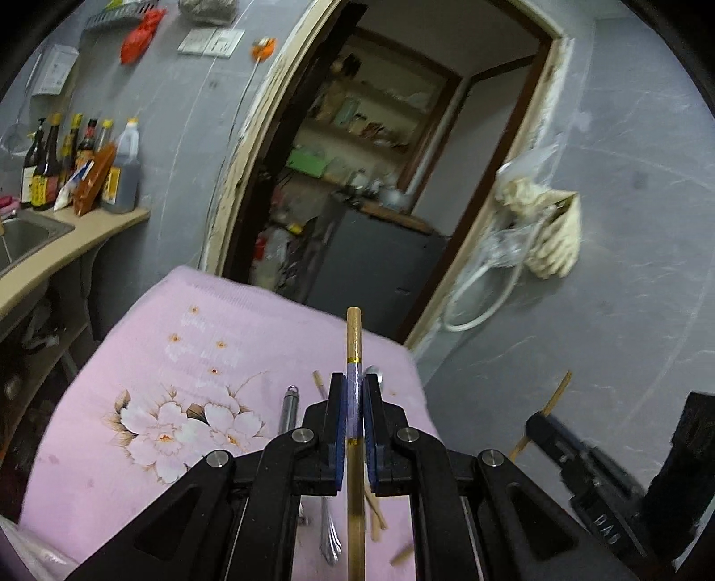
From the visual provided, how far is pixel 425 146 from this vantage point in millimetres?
1610

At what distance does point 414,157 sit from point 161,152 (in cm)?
163.8

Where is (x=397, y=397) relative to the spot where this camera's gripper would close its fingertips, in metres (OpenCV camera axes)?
(0.070, 0.100, 0.285)

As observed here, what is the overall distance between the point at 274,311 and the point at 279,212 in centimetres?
161.6

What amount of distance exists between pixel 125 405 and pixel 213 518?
0.864 ft

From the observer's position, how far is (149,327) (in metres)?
0.293

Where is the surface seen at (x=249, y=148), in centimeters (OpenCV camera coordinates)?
(-26.1, -40.9, 56.5)

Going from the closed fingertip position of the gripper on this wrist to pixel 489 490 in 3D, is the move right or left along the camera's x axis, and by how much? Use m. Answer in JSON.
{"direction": "right", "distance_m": 0.034}

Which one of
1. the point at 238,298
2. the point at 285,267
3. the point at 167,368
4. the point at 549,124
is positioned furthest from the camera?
the point at 285,267

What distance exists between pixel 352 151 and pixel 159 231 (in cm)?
154.7

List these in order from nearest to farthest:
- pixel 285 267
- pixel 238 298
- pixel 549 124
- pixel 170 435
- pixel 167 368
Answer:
pixel 170 435 < pixel 167 368 < pixel 238 298 < pixel 549 124 < pixel 285 267

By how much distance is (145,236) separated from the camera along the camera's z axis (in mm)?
608

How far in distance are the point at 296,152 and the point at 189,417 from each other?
1.724 metres

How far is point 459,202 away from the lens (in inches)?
46.81

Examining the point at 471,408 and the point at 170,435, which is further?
the point at 471,408

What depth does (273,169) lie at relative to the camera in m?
1.328

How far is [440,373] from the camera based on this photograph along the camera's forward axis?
0.945 meters

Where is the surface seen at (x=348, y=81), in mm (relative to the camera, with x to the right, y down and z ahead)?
(-34, -1565, 1382)

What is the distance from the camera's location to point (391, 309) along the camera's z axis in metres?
1.272

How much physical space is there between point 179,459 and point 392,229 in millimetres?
1054

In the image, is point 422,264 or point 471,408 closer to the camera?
point 471,408

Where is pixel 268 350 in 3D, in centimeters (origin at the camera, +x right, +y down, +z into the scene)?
(-12.0, 5.5, 37.7)

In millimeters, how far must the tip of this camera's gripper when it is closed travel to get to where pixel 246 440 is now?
192

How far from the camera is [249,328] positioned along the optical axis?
0.390 metres

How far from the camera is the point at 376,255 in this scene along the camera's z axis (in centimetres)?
112.2

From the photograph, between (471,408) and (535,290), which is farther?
(471,408)

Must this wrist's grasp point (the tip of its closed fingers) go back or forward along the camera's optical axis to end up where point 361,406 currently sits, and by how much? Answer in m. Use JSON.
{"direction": "back", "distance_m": 0.021}
